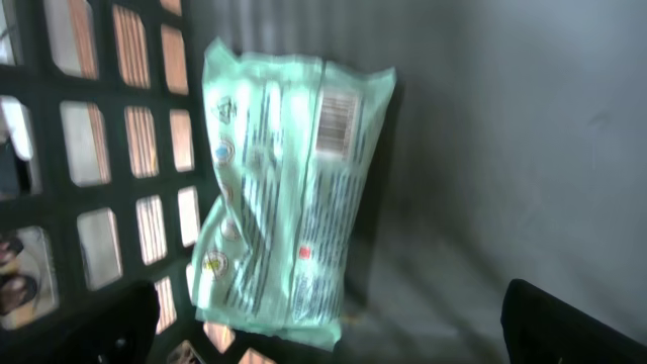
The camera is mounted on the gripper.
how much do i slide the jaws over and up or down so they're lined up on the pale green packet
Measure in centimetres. 1.1 cm left / 3.9 cm up.
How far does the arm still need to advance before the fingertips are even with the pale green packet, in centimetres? About 6.6 cm.
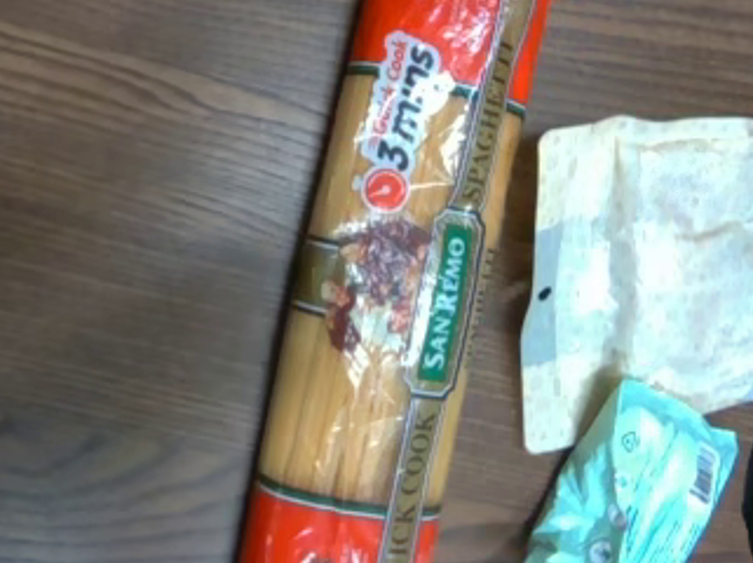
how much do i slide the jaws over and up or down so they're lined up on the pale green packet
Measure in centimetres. 14.2 cm right / 19.2 cm down.
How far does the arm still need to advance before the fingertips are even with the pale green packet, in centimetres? About 18.3 cm.
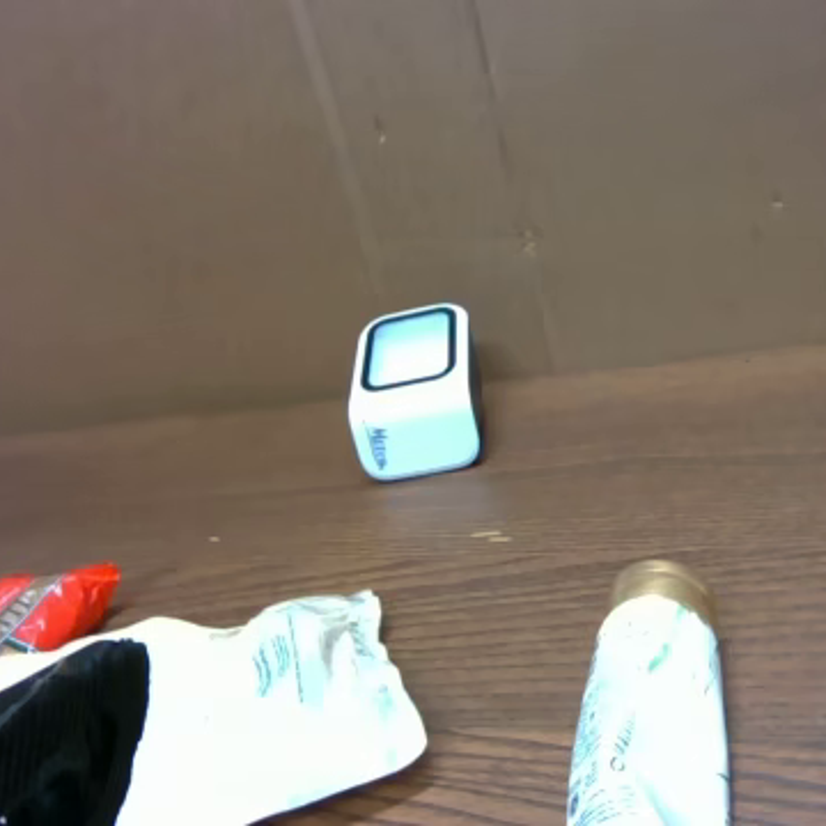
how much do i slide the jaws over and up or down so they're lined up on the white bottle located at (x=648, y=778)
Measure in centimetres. 4.7 cm right / 13.4 cm down.
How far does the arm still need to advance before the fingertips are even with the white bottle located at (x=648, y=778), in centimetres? About 9.5 cm.
